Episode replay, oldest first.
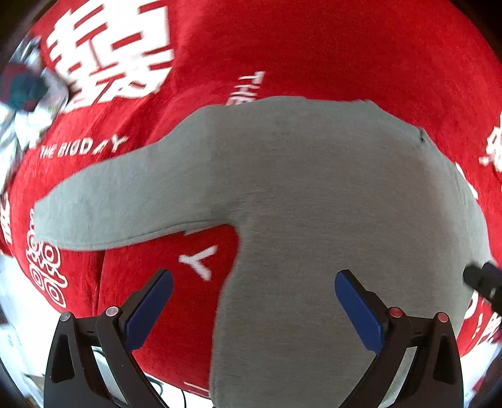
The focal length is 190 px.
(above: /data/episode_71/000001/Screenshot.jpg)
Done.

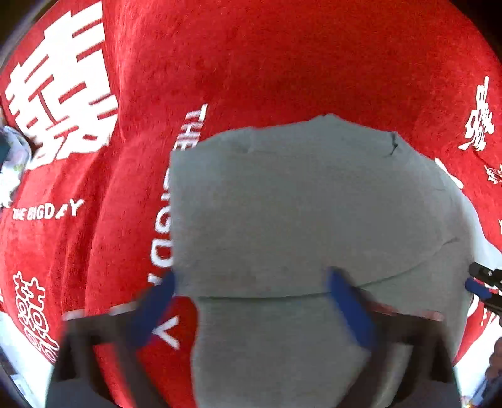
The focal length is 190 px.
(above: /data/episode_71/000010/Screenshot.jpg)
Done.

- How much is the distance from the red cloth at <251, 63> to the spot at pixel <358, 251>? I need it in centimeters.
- 23.8 cm
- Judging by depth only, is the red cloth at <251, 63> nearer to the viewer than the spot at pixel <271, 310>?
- no
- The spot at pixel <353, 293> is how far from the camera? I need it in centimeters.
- 8.2 cm
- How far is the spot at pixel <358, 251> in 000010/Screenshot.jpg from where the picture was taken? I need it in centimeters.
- 16.8 cm
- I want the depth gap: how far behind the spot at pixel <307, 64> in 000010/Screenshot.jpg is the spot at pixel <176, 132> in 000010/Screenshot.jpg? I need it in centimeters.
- 6.6 cm
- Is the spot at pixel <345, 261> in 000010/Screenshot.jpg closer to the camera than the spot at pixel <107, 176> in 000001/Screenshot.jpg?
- yes
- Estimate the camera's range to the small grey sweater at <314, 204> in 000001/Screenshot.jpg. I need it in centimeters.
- 16.7 cm
